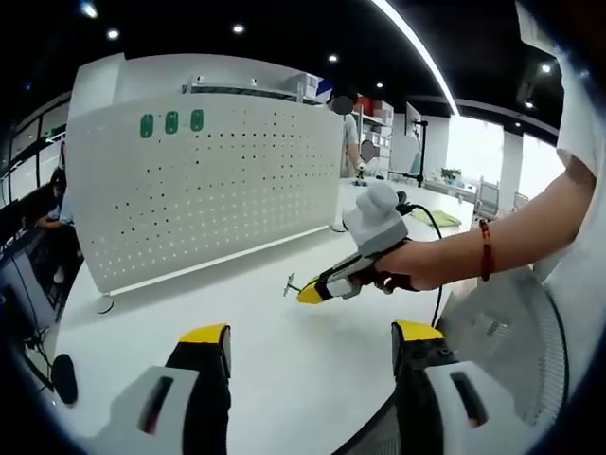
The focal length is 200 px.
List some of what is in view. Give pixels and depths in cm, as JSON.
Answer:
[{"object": "white table", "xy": [276, 351], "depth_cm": 23.9}, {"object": "pegboard", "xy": [204, 184], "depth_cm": 35.7}]

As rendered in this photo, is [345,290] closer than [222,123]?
Yes

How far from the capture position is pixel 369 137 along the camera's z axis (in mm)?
3831

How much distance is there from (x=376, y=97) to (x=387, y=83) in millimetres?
571

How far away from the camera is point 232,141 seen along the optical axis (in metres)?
0.36

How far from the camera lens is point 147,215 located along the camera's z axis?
29.1 centimetres

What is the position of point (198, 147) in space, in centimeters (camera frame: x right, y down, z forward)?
(-21.1, -16.3, 32.0)

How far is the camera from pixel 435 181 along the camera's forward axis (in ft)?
9.19

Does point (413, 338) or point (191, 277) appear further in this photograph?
point (191, 277)

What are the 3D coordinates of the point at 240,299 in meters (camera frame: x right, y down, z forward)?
(-0.122, 0.120, 0.332)

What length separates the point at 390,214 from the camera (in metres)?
0.22

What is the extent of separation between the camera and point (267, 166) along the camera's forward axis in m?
0.44

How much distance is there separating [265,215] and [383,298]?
32.7 cm

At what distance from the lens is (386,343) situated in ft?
0.81

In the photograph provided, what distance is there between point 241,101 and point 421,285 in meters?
0.46

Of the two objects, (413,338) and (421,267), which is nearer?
(413,338)

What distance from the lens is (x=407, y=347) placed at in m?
0.08

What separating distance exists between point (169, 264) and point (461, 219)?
4.111 ft
